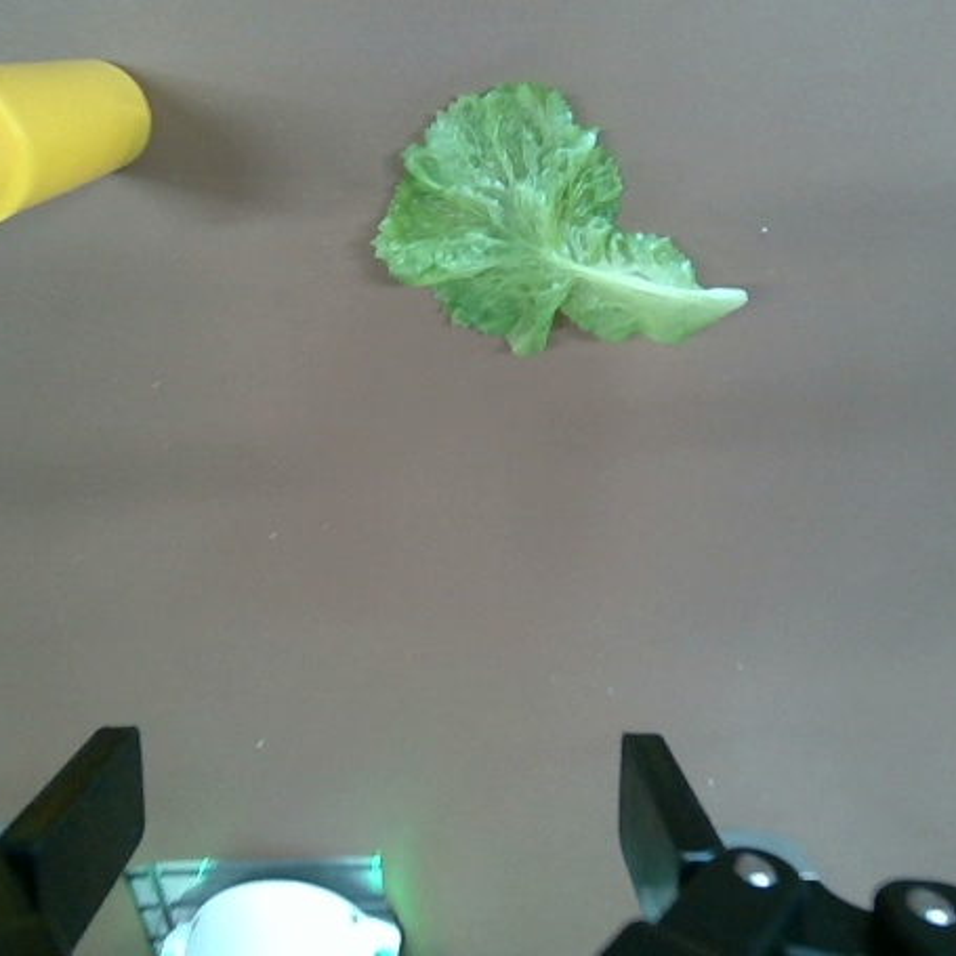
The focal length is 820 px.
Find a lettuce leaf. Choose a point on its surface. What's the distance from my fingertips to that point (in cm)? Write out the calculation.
Where the fingertips would meet: at (388, 751), depth ≈ 16.4 cm
Lettuce leaf: at (505, 209), depth ≈ 38.1 cm
Ahead = object depth − fingertip depth = 38.1 − 16.4 = 21.7 cm
Right of the fingertips ≈ 4.0 cm
Down from the fingertips ≈ -17.5 cm
Straight-line distance = √(ahead² + right² + down²) = √(21.7² + 4.0² + (-17.5)²) = 28.2 cm
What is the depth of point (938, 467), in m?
0.465
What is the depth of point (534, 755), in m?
0.567
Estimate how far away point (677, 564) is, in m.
0.494
